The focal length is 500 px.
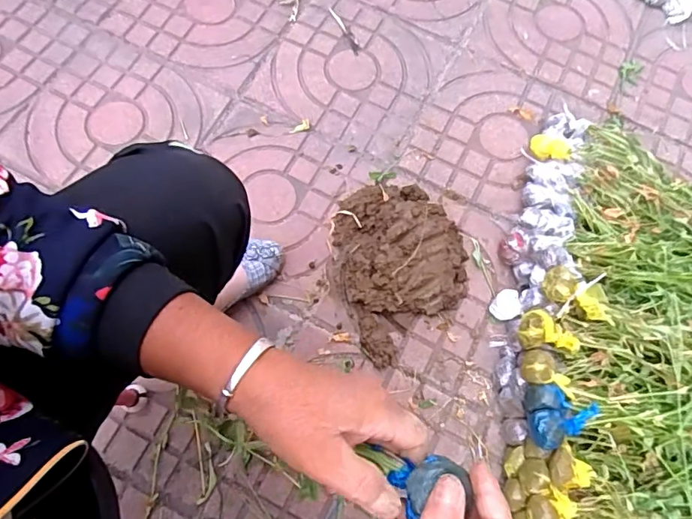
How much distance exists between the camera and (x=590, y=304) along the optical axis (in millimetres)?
710

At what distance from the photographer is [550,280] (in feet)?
2.345

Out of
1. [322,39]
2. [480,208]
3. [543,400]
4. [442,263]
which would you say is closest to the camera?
[543,400]

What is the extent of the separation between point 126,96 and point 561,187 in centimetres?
74.9

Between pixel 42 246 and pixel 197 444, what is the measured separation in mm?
500

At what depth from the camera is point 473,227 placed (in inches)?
33.20

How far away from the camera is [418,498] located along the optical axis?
0.941 ft

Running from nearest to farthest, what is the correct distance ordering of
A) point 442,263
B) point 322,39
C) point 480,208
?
1. point 442,263
2. point 480,208
3. point 322,39

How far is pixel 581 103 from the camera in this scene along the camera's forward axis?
3.079ft

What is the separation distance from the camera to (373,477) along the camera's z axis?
0.902 feet

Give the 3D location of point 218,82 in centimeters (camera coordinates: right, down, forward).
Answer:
(-23.0, -31.9, 90.4)

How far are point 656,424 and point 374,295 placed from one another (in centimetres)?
41.6

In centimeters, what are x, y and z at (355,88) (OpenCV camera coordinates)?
(1.7, -31.3, 91.8)

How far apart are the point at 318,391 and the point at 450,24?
905 millimetres

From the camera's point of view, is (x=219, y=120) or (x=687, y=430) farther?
(x=219, y=120)

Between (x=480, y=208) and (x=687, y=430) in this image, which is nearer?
(x=687, y=430)

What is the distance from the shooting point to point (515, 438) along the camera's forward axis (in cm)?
70.3

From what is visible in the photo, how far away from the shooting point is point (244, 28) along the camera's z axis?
943 mm

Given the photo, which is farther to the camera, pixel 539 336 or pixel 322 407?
pixel 539 336

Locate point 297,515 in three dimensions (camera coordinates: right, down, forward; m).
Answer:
(-0.066, 0.350, 0.689)

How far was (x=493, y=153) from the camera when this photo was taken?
0.887 metres

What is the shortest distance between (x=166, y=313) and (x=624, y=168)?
780 millimetres

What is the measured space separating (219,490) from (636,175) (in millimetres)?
793
